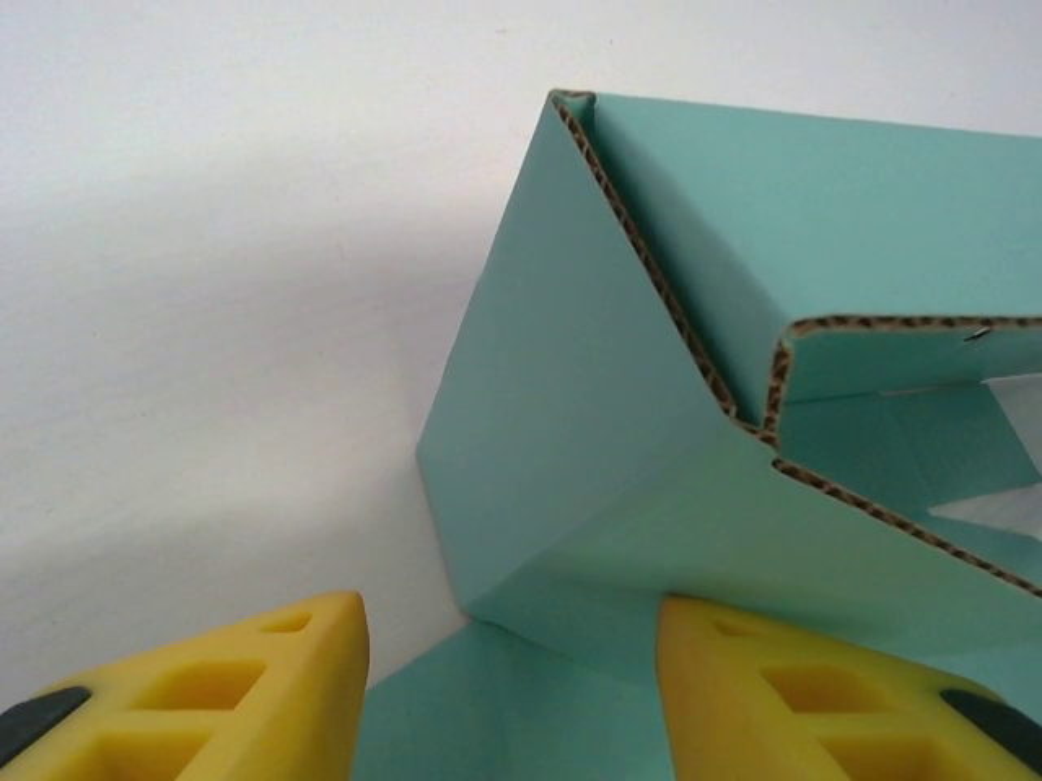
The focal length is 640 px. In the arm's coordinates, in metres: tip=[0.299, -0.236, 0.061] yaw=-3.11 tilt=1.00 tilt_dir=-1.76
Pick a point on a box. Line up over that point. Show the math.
Box: at (570, 423)
Where the gripper would land: (458, 660)
Gap right in the image: about -0.004 m
Gap up in the image: about 0.018 m
Image right, in the arm's axes = (cos(yaw), sin(yaw)) = (cos(-3.11), sin(-3.11)) = (-1.000, -0.032)
Image up, in the arm's axes = (-sin(yaw), cos(yaw)) = (0.032, -1.000)
Move = gap right * image right + gap up * image up = -0.004 * (-1.000, -0.032) + 0.018 * (0.032, -1.000) = (0.005, -0.018) m
New position = tip + move = (0.299, -0.236) + (0.005, -0.018) = (0.304, -0.254) m
Length of the move = sqrt(0.005^2 + (-0.018)^2) = 0.019 m
Lined up to begin with (within 0.02 m)? 0.019 < 0.02, so yes
